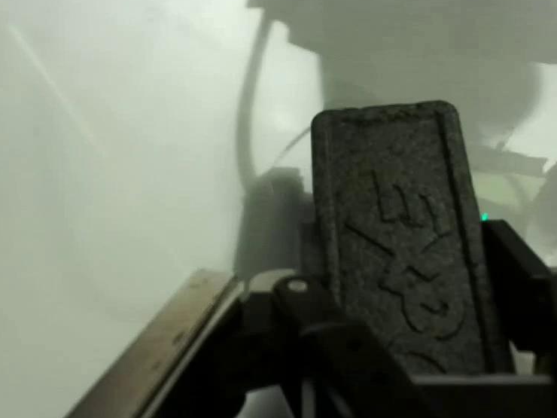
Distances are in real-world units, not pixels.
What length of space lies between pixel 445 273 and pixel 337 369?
0.220 feet

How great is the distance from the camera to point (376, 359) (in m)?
0.092

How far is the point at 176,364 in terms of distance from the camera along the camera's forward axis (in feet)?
0.321

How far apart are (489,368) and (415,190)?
5.2cm

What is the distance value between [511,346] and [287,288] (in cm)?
6.3

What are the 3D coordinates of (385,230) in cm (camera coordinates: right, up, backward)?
(3.0, -0.6, -15.2)

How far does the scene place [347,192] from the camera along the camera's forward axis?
0.159 metres

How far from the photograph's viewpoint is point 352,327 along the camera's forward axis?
0.330ft

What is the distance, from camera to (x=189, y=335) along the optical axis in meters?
0.105

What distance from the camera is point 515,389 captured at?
3.67 inches

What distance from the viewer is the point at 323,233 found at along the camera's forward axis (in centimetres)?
15.1

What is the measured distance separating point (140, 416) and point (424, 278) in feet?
0.279

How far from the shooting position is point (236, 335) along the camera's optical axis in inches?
4.52

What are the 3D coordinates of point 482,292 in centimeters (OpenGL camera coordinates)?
(5.3, -2.2, -14.2)

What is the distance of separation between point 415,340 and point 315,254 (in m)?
0.034

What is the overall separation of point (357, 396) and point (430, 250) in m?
0.074

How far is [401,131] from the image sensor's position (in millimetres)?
167

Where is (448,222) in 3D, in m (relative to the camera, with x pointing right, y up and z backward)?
(0.048, -0.004, -0.152)
